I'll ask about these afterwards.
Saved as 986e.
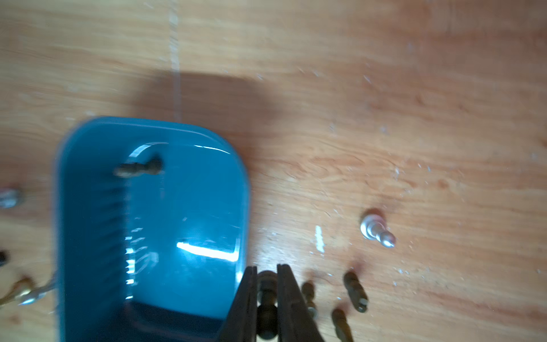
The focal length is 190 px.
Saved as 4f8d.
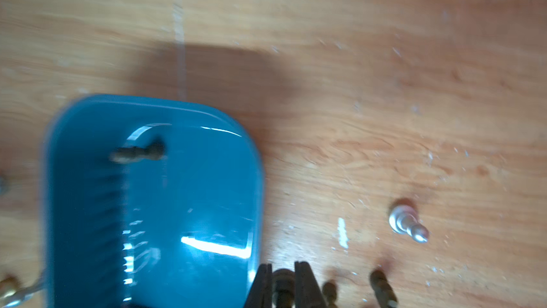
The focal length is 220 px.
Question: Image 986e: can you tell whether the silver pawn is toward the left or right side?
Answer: Right

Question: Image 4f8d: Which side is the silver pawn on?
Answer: Right

